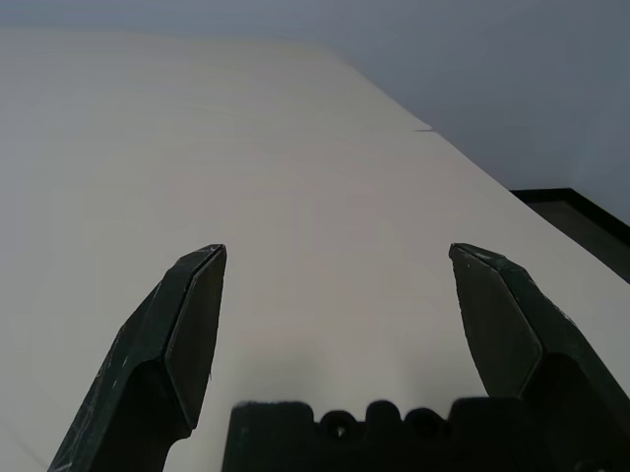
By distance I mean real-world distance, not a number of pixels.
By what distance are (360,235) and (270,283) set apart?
7.9 cm

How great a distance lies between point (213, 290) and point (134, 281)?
127mm

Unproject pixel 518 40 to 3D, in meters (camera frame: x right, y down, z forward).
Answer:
(0.541, -0.503, 0.996)

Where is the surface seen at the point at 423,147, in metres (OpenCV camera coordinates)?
(0.121, -0.092, 0.412)

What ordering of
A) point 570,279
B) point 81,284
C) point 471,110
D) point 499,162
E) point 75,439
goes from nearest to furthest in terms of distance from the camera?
point 75,439
point 81,284
point 570,279
point 471,110
point 499,162

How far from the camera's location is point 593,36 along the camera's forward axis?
104.9 cm

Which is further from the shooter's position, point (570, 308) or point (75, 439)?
point (570, 308)

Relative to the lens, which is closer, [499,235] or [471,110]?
[499,235]

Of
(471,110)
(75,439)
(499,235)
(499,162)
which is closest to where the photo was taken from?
(75,439)

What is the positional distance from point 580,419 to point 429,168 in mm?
322

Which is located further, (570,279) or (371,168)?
(371,168)

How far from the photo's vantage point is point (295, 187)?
0.32 meters

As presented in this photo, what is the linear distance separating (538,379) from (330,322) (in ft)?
0.43

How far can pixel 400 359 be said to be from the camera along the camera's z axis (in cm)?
18.8

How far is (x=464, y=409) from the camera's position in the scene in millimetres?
61

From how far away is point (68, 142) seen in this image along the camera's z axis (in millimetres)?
354

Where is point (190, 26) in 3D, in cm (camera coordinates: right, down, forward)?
(-23.4, -41.3, 76.2)

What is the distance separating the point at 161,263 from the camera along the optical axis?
23.1 centimetres

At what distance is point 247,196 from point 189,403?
0.23m

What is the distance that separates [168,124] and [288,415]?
40.2cm

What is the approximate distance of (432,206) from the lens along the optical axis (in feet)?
1.02

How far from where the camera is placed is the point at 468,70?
1.01 metres

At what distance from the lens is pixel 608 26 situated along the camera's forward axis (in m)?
1.04
